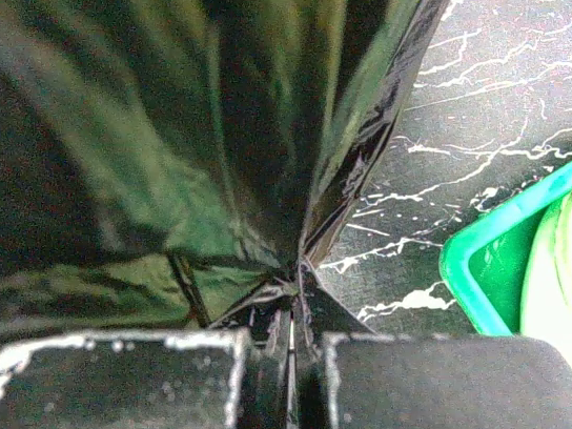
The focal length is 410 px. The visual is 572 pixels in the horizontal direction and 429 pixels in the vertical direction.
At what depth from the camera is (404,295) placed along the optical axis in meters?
0.267

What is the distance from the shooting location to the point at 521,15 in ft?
0.911

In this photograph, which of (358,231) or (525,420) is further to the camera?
(358,231)

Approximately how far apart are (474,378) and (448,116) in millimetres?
274

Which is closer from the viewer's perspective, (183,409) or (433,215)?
(183,409)

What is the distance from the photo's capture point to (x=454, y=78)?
27.8 cm

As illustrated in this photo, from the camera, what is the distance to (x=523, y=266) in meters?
0.257

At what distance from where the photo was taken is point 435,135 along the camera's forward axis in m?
0.275

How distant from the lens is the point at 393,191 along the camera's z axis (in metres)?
0.274

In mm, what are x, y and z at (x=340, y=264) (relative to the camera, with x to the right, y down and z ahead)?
(36, 33, 273)

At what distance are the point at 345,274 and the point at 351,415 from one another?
24.3 centimetres

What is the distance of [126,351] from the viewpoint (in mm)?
34

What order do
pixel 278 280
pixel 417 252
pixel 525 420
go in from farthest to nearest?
1. pixel 417 252
2. pixel 278 280
3. pixel 525 420

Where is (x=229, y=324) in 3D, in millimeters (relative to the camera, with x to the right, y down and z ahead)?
(-11, 22, 85)

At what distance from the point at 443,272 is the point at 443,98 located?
0.129 meters

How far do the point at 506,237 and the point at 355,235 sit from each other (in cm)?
9.6

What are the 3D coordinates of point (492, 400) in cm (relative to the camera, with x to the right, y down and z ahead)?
(1.6, 1.4, 3.1)

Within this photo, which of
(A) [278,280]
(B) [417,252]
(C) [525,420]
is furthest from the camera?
(B) [417,252]

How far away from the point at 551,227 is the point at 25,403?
24.3cm

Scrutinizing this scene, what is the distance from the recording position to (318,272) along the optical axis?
0.273m

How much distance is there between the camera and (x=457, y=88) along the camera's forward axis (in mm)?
277

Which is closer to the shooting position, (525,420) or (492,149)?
(525,420)
